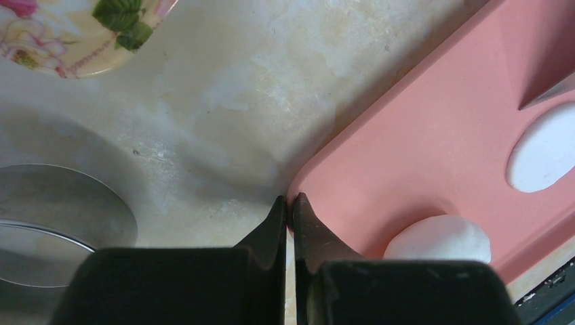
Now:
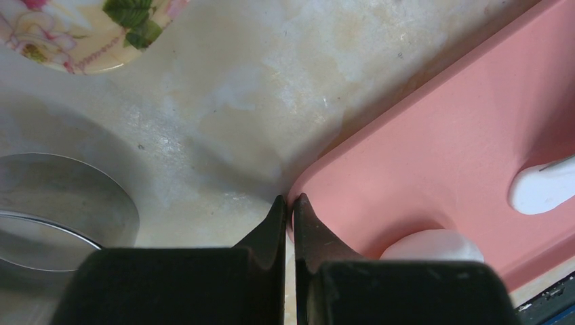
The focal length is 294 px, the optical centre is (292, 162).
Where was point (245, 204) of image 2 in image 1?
[244, 205]
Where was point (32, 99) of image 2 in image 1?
[23, 108]
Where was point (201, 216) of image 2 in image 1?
[199, 220]
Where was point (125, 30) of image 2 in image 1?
[115, 34]
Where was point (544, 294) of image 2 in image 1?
[546, 283]
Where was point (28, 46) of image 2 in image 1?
[18, 52]
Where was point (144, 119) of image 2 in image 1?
[138, 124]
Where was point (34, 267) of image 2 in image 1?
[30, 284]
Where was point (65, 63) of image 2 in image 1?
[56, 68]
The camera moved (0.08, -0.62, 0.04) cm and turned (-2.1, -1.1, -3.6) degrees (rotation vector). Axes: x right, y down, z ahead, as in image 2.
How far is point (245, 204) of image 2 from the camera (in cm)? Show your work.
Match in image 1: (244, 205)
Lens distortion: small
Corrected for the turn = (244, 205) rotated by (2.1, 1.1, 3.6) degrees = (248, 191)
Shift in y = 191 - 204 = -13 px
Pixels from centre = 191 - 162 = 29 px
Depth = (focal length × move down - pixels from centre × move ahead) / shift = (294 × (-0.62) - 29 × 0.04) / (-13) = (-182.28 - 1.16) / (-13) = -183.44 / (-13) = 14.1 cm
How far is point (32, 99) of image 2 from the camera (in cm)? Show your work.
Match in image 1: (23, 108)
Lens distortion: small
Corrected for the turn = (23, 108) rotated by (2.1, 1.1, 3.6) degrees = (35, 81)
Shift in y = 81 - 99 = -18 px
Pixels from centre = 81 - 162 = -81 px
Depth = (focal length × move down - pixels from centre × move ahead) / shift = (294 × (-0.62) - (-81) × 0.04) / (-18) = (-182.28 - (-3.24)) / (-18) = -179.04 / (-18) = 9.9 cm
